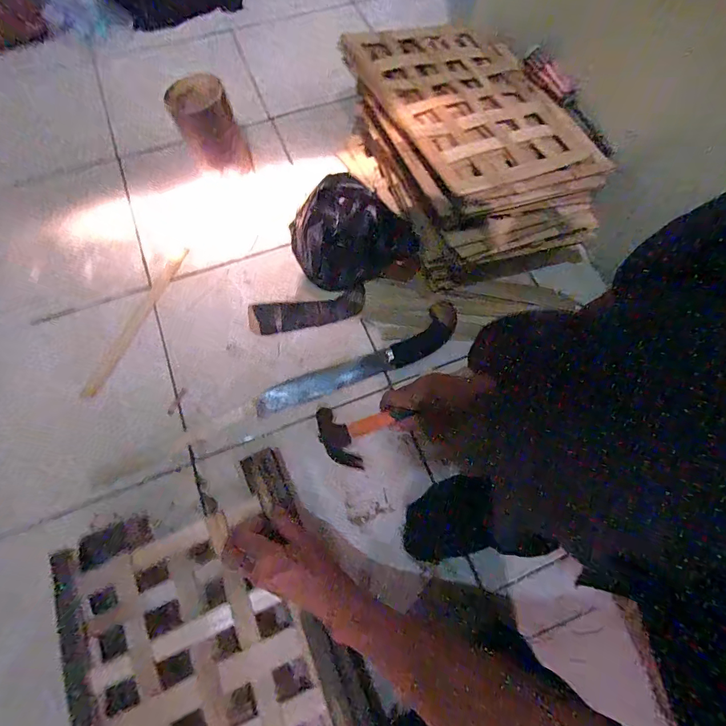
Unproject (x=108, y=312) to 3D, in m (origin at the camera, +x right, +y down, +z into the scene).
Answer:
(-0.398, -0.079, 0.605)

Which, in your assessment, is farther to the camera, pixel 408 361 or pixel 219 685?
pixel 408 361

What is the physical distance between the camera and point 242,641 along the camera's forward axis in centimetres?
42.3

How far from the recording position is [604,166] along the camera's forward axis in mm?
538

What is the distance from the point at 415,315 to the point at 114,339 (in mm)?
463

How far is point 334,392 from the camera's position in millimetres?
571

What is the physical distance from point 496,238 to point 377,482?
0.381m

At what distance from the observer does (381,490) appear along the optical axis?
52.6 centimetres

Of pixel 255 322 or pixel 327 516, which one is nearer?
pixel 327 516

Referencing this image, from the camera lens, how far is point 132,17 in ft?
2.749

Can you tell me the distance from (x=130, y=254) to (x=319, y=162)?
364 mm

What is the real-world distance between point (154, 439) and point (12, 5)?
89.1cm

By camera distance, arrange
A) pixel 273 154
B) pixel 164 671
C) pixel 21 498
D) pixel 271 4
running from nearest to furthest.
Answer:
pixel 164 671, pixel 21 498, pixel 273 154, pixel 271 4

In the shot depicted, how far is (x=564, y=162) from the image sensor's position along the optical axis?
1.737 ft

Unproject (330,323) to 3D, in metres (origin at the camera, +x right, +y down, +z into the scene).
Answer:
(-0.051, -0.062, 0.601)

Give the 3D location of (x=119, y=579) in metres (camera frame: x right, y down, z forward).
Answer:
(-0.265, 0.236, 0.421)

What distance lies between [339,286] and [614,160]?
432mm

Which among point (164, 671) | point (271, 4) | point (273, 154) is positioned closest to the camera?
point (164, 671)

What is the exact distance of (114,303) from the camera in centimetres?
61.2

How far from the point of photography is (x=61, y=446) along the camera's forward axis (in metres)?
0.527

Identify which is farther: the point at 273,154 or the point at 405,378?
the point at 273,154

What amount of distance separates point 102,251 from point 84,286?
67mm

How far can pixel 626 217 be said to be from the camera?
570 millimetres
